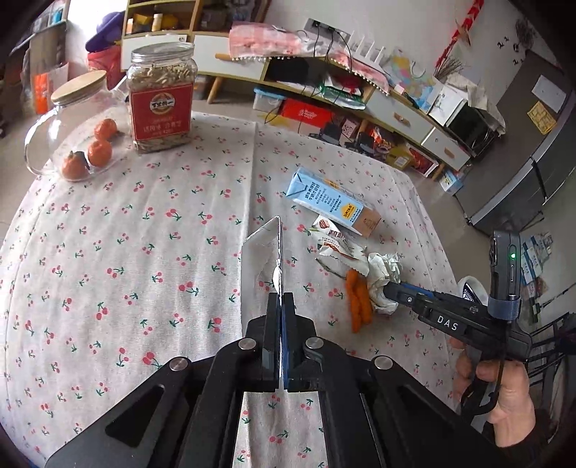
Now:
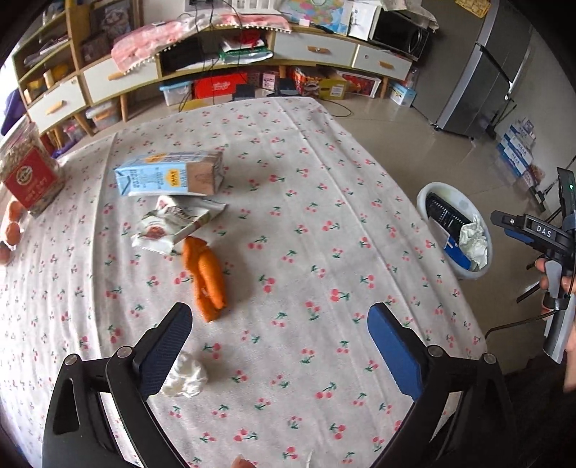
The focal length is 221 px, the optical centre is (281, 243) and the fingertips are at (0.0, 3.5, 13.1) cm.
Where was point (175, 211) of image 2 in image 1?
[341, 238]
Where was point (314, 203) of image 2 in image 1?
[413, 268]
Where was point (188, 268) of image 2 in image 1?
[349, 291]
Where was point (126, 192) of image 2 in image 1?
[293, 196]
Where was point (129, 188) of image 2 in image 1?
[299, 194]
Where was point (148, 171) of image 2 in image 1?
[330, 193]
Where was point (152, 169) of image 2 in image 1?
[335, 194]
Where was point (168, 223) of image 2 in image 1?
[340, 246]
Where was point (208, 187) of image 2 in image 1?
[368, 230]
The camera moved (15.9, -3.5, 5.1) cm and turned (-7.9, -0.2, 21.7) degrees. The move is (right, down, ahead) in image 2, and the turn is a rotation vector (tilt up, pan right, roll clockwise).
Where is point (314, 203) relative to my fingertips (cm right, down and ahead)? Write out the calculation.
In image 1: (413, 268)
Lens distortion: too large to triangulate
Estimated depth: about 23.9 cm
Right of the camera = (x - centre x) * depth / focal length = (314 - 281) * 23.9 / 221 = 3.6 cm
Down from the camera = (y - centre y) * depth / focal length = (203 - 243) * 23.9 / 221 = -4.3 cm
Offset = (right, down, depth) - fingertips = (3.6, -4.3, 23.9) - (0.0, 3.5, 13.1) = (3.6, -7.8, 10.8) cm
Between the fingers? no
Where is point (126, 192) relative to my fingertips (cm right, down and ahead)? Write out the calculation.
In image 1: (293, 196)
Lens distortion: too large to triangulate
Estimated depth: about 19.6 cm
Right of the camera: about -17.1 cm
Down from the camera: about -5.6 cm
Offset = (right, down, depth) - fingertips = (-17.1, -5.6, 19.6) - (0.0, 3.5, 13.1) = (-17.1, -9.1, 6.5) cm
Between the fingers? no
